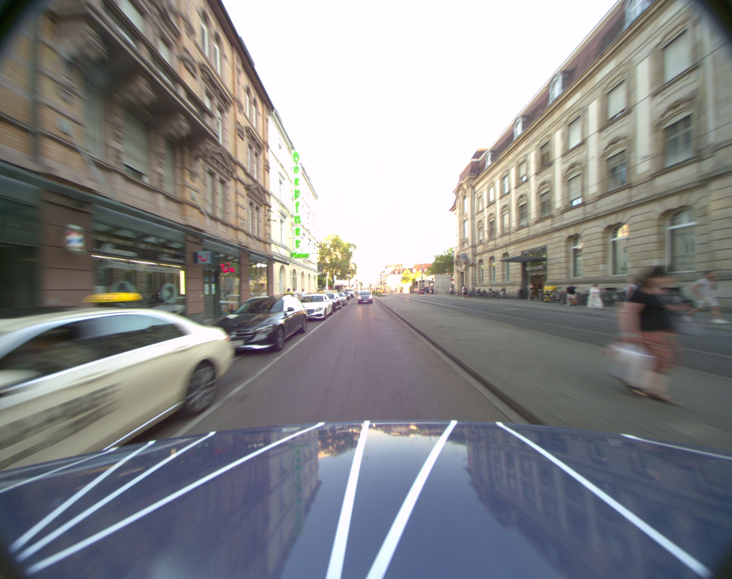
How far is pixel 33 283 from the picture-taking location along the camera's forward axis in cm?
547

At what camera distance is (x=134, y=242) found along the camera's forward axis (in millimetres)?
9209

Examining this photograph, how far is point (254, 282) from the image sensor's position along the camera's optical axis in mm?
18445

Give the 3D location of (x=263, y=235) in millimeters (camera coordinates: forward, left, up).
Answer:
(18387, 7421, 4079)

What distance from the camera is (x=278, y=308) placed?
29.2 feet

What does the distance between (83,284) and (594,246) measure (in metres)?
27.0

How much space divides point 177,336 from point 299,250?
25.9 metres

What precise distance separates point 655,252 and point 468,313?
11.3 metres

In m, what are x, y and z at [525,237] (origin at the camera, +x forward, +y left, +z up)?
(26.56, -16.39, 5.65)

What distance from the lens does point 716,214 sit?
1180 centimetres

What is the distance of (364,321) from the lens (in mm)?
13342

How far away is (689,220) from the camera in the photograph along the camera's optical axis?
13.8 m

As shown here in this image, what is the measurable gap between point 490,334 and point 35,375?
338 inches

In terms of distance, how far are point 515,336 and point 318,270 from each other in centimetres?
3338

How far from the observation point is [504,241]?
3102cm

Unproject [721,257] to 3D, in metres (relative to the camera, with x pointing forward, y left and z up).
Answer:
(11.67, -16.08, 1.58)

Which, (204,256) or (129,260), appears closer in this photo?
(129,260)

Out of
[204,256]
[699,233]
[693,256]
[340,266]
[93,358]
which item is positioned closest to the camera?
[93,358]

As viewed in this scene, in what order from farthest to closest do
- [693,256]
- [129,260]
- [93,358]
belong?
1. [693,256]
2. [129,260]
3. [93,358]

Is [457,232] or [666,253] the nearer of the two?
[666,253]

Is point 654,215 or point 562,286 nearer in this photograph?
point 654,215

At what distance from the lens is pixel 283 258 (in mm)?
22168

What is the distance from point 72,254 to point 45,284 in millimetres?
803
